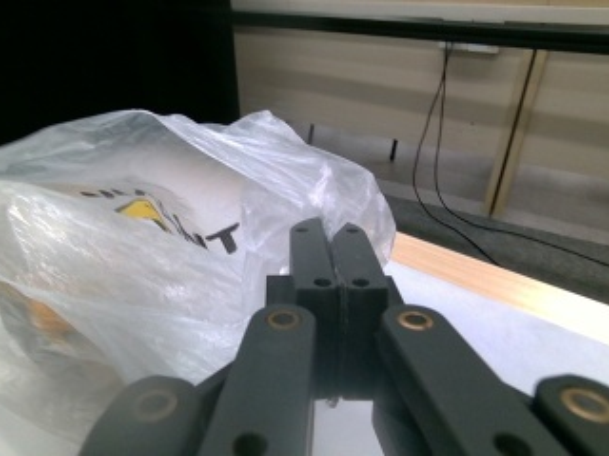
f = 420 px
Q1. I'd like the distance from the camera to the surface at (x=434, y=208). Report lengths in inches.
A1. 64.9

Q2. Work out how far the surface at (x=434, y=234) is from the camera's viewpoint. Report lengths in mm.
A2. 1519

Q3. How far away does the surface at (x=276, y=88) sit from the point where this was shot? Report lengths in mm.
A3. 1705

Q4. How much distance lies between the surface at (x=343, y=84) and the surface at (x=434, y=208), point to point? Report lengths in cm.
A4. 59.6

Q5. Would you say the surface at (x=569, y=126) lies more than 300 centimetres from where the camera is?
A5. No.

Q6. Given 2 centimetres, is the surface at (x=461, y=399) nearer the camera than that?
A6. No.

